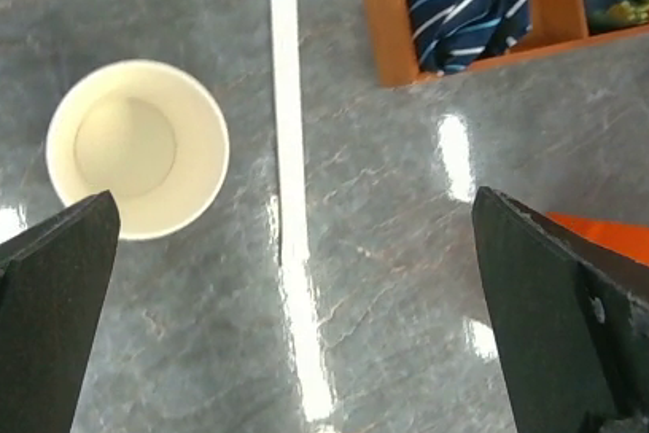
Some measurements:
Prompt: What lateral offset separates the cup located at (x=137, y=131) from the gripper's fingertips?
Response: left: 8.0 cm

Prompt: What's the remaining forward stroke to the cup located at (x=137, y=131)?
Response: ~11.7 cm

